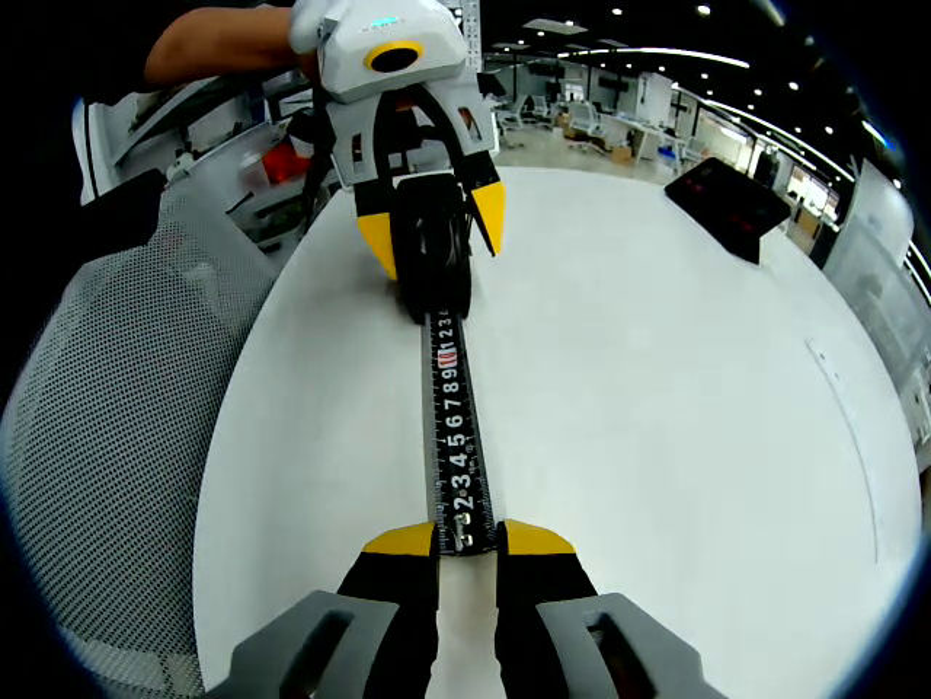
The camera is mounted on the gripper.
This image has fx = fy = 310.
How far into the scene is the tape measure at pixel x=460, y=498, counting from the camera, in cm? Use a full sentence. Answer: The estimated depth of the tape measure at pixel x=460, y=498 from the camera is 12.2 cm.
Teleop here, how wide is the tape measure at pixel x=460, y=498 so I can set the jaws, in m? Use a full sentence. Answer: The tape measure at pixel x=460, y=498 measures 0.025 m across.
